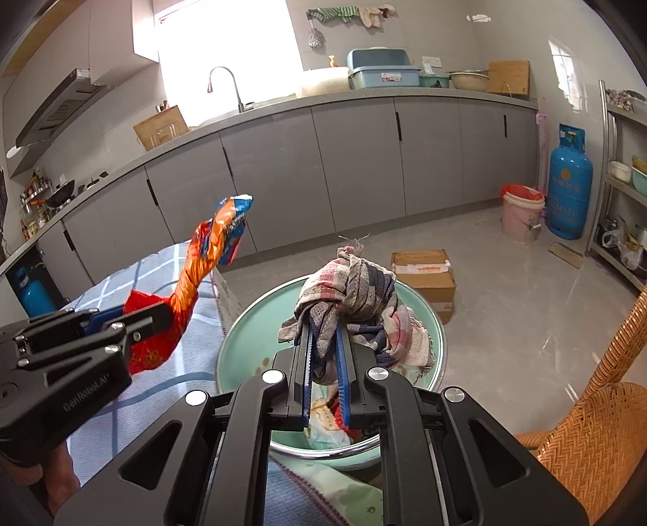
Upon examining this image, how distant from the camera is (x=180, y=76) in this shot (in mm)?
1107

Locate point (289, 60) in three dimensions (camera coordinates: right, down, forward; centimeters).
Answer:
(-19.7, -132.4, 120.8)

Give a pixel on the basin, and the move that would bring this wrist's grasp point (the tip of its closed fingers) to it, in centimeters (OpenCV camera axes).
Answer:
(239, 344), offset (-8.9, 5.0, 12.4)

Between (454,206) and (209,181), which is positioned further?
(454,206)

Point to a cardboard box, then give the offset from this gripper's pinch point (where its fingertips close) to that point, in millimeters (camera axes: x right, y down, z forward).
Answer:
[425,275], offset (338, -4, 627)

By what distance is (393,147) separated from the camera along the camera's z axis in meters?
1.098

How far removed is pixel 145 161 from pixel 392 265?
1.208 m

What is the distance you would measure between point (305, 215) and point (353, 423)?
1.200 m

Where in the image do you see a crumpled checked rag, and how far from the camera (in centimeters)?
(356, 291), 12.2 centimeters

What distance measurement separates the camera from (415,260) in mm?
831

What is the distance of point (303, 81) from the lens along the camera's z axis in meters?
0.914

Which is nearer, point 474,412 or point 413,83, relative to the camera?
point 474,412

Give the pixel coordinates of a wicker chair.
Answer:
(599, 425)

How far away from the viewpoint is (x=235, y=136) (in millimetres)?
963

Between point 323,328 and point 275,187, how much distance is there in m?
1.108

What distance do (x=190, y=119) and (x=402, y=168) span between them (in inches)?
53.91

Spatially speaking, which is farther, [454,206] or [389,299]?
[454,206]

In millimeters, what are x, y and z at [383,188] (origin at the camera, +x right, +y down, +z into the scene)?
(322, -394, 1207)

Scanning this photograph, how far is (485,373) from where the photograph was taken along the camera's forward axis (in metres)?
0.581

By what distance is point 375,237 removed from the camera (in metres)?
1.329

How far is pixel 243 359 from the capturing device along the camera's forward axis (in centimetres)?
25.3
